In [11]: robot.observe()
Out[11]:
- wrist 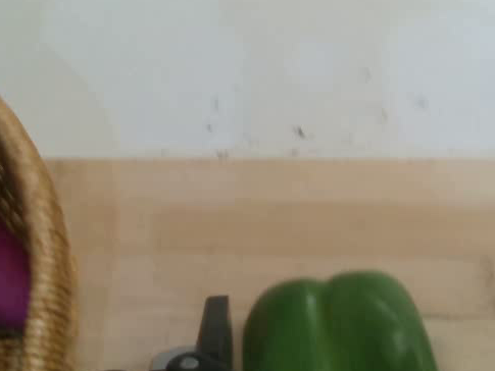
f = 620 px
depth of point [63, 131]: 0.311 m
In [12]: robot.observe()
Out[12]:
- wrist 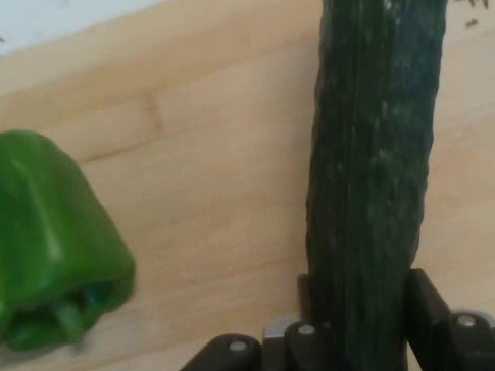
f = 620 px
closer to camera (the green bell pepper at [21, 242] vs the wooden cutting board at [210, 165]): The green bell pepper
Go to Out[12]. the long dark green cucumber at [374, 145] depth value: 0.165 m
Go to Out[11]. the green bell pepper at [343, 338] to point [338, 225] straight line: 0.083 m
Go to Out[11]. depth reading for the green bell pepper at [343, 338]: 0.190 m
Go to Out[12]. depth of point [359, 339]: 0.172 m
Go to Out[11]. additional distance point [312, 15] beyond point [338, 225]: 0.059 m
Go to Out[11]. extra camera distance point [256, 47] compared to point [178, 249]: 0.051 m
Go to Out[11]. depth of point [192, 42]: 0.328 m
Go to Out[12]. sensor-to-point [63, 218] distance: 0.234 m
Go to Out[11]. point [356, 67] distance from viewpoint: 0.308 m
